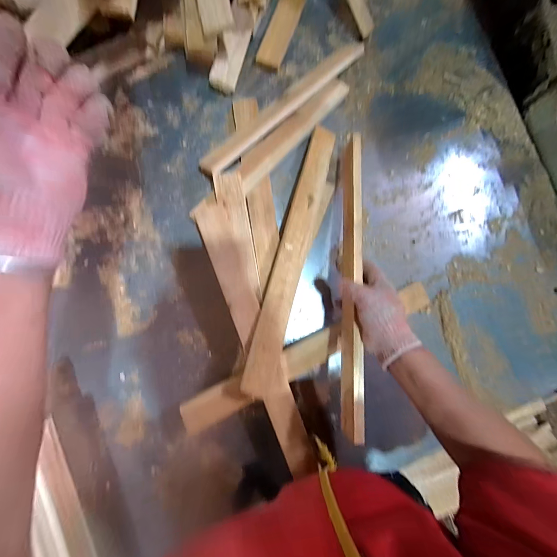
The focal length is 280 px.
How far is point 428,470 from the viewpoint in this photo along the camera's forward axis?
69.3cm

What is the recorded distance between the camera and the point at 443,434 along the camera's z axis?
1.136ft

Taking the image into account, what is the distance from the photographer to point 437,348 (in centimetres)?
56.5

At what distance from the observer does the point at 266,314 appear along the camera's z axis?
46.3 centimetres

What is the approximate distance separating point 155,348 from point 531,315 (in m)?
0.776

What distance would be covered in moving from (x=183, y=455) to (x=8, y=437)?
36.3 cm

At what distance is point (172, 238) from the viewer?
0.530 metres

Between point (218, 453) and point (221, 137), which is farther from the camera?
point (221, 137)

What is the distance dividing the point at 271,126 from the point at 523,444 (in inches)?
22.88

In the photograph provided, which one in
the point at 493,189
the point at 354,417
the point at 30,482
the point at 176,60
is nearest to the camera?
the point at 30,482

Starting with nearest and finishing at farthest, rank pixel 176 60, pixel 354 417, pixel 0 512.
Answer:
pixel 0 512, pixel 354 417, pixel 176 60

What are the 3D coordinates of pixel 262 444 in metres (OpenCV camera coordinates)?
(-0.029, 0.298, 0.504)

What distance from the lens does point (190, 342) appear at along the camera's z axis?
51.8cm

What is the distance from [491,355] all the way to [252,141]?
0.637 metres

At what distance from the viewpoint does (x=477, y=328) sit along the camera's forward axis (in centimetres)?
57.6

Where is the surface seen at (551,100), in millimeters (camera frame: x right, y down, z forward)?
(572, -373, 590)

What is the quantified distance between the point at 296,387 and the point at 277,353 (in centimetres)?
11.9

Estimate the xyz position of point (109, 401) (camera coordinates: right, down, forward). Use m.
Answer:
(-0.301, 0.219, 0.500)

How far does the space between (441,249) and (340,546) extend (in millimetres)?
543

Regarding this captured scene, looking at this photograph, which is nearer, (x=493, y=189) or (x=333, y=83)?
(x=333, y=83)

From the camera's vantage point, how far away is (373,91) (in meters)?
0.605

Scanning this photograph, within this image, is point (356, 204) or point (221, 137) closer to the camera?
point (356, 204)

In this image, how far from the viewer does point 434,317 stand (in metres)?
0.573
